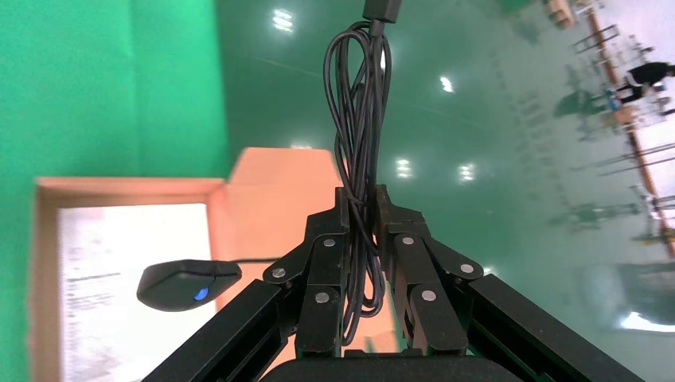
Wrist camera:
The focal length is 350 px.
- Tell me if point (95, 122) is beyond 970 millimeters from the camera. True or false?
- false
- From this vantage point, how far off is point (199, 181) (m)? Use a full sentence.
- The depth of point (199, 181) is 0.420 meters.
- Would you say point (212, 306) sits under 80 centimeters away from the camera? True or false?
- true
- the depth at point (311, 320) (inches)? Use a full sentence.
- The z-distance from the camera to point (311, 320) is 3.3 inches.
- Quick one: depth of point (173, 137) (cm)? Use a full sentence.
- From where the picture was taken, point (173, 137) is about 44.9 centimeters away.
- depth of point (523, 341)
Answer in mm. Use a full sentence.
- The camera is separated from point (523, 341) by 82 millimeters.
